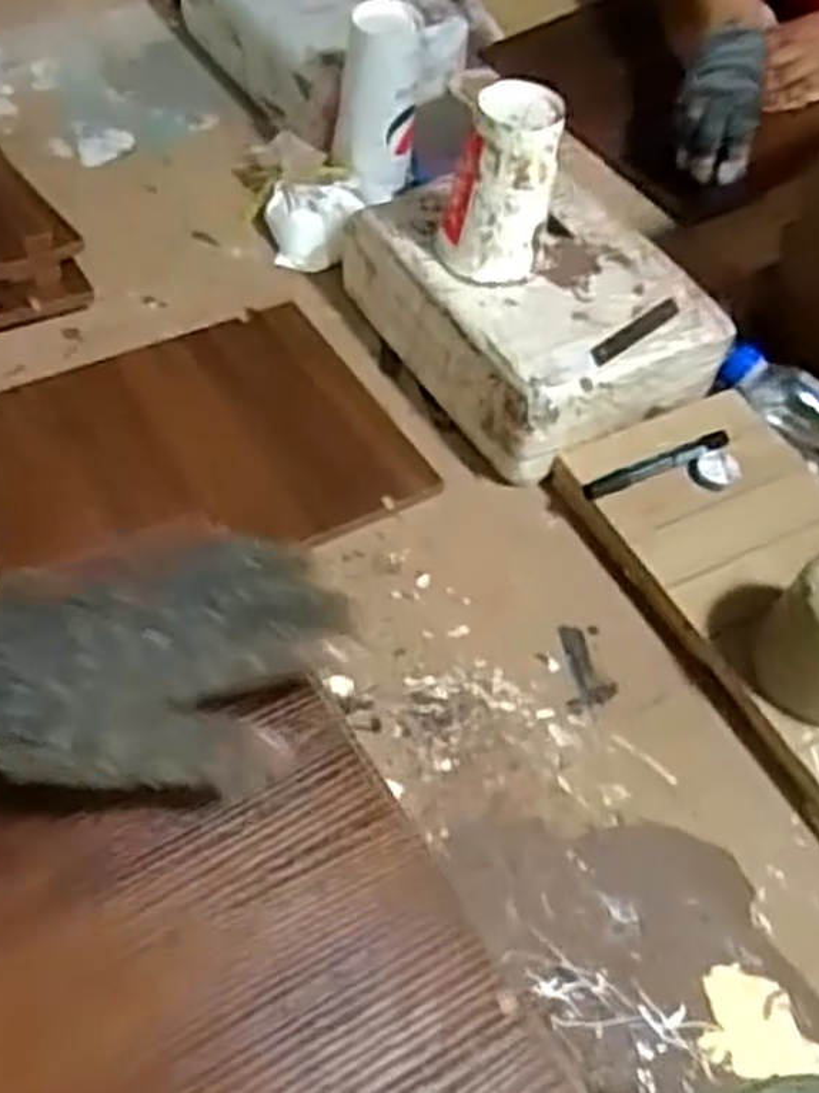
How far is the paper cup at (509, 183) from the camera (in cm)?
76.7
